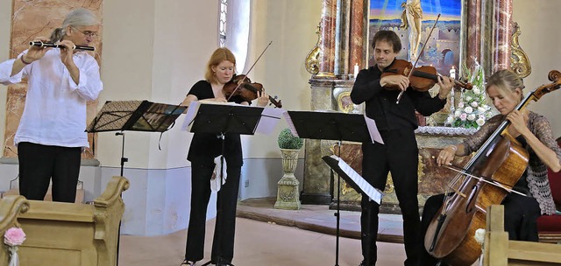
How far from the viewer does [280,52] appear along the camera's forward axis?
8.85m

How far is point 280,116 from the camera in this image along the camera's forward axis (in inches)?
148

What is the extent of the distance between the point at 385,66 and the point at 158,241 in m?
2.59

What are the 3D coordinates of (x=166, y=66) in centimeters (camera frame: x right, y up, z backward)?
(-109, 64, -577)

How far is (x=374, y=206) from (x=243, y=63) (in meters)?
4.45

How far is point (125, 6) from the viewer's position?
570 centimetres

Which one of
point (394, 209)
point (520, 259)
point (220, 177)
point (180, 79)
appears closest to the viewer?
point (520, 259)

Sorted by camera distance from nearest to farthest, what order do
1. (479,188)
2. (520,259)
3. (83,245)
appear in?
(520,259) < (83,245) < (479,188)

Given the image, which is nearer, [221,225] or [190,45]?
[221,225]

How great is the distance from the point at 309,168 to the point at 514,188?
466 centimetres

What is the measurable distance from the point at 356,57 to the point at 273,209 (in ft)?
8.11

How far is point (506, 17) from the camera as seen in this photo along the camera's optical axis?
8.13m

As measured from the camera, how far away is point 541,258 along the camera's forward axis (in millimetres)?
1835

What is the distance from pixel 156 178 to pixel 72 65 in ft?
8.17

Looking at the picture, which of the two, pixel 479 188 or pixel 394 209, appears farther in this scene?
pixel 394 209

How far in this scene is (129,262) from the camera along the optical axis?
14.9 feet

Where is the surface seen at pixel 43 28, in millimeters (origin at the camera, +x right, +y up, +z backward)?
(-2216, 979, -5676)

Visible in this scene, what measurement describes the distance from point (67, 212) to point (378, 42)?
99.5 inches

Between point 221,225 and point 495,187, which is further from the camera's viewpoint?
point 221,225

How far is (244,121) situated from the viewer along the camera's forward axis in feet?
12.2

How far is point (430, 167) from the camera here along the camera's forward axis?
7.27 m

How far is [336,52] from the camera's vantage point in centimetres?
832

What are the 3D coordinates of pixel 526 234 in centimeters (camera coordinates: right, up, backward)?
(136, -56, -336)
